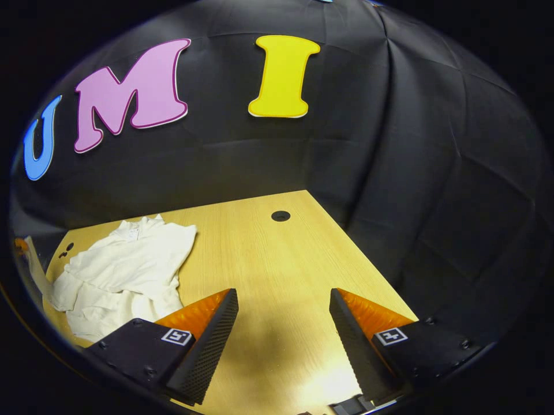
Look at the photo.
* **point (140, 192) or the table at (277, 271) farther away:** Point (140, 192).
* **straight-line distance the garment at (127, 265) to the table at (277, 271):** 392 mm.
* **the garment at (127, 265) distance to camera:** 339 mm.
